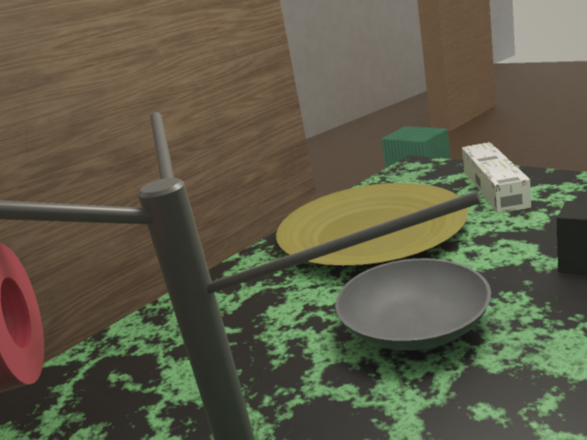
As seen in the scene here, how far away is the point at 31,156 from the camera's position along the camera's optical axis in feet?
2.836

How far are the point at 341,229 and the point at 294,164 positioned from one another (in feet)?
1.450

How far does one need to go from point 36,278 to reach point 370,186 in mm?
507

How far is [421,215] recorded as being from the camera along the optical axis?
0.897 ft

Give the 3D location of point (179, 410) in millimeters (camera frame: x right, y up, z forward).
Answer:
(-100, -167, 533)

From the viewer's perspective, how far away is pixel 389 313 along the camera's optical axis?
60.2 cm

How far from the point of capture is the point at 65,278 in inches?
36.49

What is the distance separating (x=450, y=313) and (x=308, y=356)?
143mm

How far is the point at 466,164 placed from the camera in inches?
35.49

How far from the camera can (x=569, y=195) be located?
779 millimetres

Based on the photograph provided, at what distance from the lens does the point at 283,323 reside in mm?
630

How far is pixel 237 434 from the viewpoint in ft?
1.183

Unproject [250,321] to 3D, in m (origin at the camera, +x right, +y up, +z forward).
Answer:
(-0.045, -0.108, 0.646)

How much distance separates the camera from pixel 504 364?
19.85 inches

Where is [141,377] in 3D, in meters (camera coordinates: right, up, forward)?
(-0.147, -0.152, 0.590)

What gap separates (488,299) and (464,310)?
0.132 feet

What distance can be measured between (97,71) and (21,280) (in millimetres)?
696
